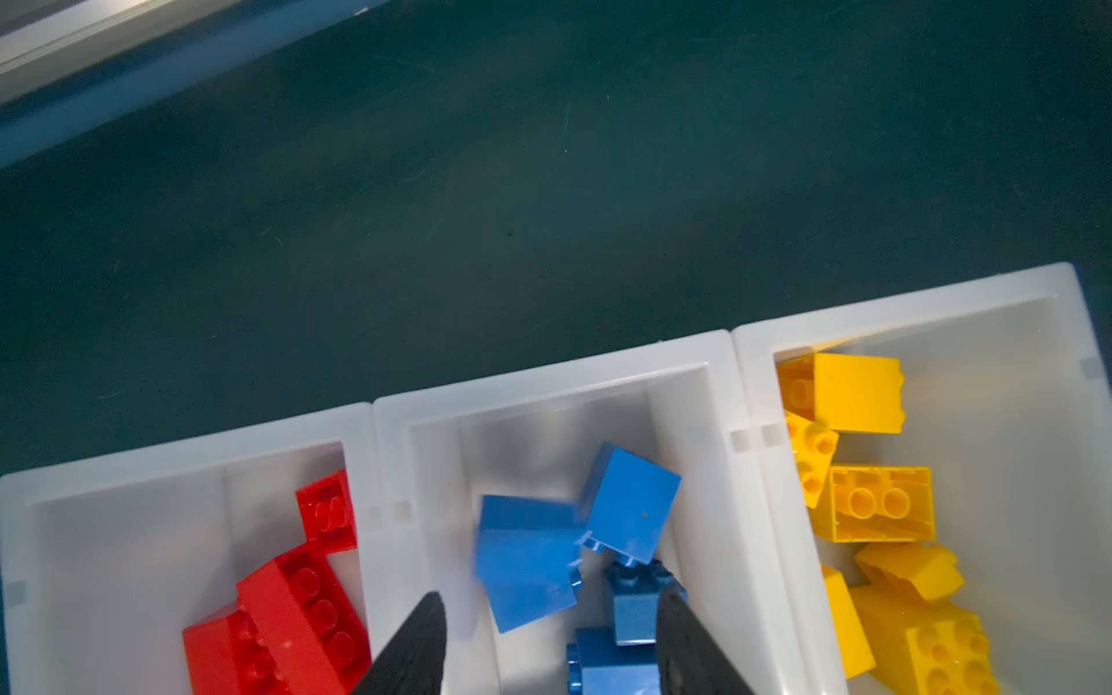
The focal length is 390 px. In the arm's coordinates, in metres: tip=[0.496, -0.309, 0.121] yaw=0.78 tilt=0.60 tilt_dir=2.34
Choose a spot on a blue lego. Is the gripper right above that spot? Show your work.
Blue lego: at (631, 488)
Going straight down, the gripper lands at: (550, 502)
Error right in the picture ≈ 0.034 m
Error up in the picture ≈ 0.009 m
Picture right, in the arm's axes = (cos(yaw), sin(yaw)) = (cos(0.78), sin(0.78)) = (0.711, 0.703)
Picture up, in the arm's axes = (-sin(yaw), cos(yaw)) = (-0.703, 0.711)
Move = error right × picture right + error up × picture up = 0.034 × (0.711, 0.703) + 0.009 × (-0.703, 0.711) = (0.018, 0.030) m
Target = tip + move = (0.496, -0.309) + (0.018, 0.030) = (0.514, -0.279) m
Distance to move = √(0.018² + 0.030²) = 0.035 m
Lined up (within 0.02 m)? 0.035 ≥ 0.02, so no
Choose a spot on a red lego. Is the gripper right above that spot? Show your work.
Red lego: at (295, 602)
Going straight down, the gripper lands at: (550, 502)
Error right in the picture ≈ -0.109 m
Error up in the picture ≈ -0.037 m
Picture right, in the arm's axes = (cos(yaw), sin(yaw)) = (cos(0.78), sin(0.78)) = (0.711, 0.703)
Picture up, in the arm's axes = (-sin(yaw), cos(yaw)) = (-0.703, 0.711)
Move = error right × picture right + error up × picture up = -0.109 × (0.711, 0.703) + (-0.037) × (-0.703, 0.711) = (-0.051, -0.103) m
Target = tip + move = (0.496, -0.309) + (-0.051, -0.103) = (0.445, -0.412) m
Distance to move = √((-0.051)² + (-0.103)²) = 0.115 m
Lined up (within 0.02 m)? 0.115 ≥ 0.02, so no
